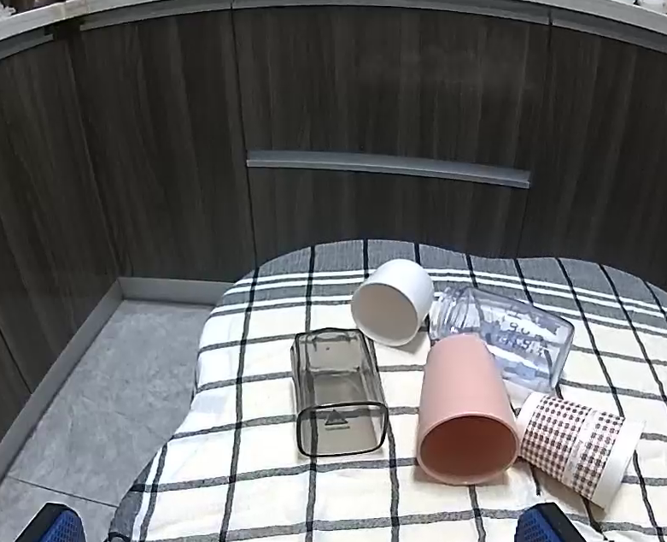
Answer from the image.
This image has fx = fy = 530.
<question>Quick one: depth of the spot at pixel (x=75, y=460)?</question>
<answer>It's roughly 94.8 centimeters from the lens.</answer>
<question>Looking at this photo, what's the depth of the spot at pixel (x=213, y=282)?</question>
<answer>Close to 130.4 centimeters.</answer>
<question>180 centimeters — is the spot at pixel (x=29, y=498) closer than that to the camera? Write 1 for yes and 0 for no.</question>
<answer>1</answer>
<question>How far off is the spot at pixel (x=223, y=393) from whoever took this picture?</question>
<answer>44.4 centimeters or so.</answer>
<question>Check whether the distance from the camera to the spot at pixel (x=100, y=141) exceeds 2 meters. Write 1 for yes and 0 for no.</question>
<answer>0</answer>
